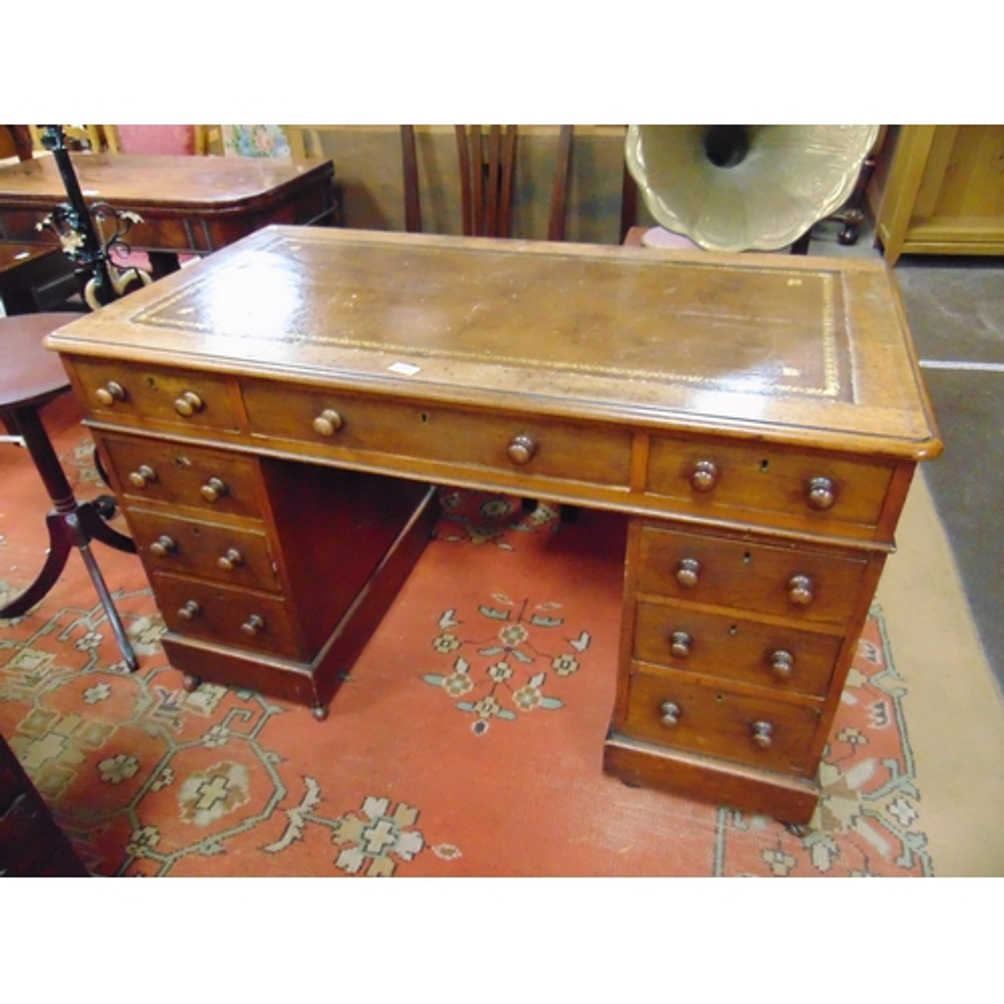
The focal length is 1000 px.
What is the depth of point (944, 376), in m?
2.971
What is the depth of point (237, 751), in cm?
188.9
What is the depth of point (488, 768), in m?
1.843
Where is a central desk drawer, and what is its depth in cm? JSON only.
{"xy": [440, 434], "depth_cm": 151.1}
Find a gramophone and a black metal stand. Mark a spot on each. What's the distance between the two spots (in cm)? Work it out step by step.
Gramophone: at (745, 179), depth ~ 219.4 cm
Black metal stand: at (89, 231), depth ~ 205.3 cm
Offset across the image ~ 138.7 cm
Depth offset = 219.4 - 205.3 = 14.1 cm
Total distance = sqrt(offset across the image**2 + depth offset**2) = sqrt(138.7**2 + 14.1**2) = 139.4 cm
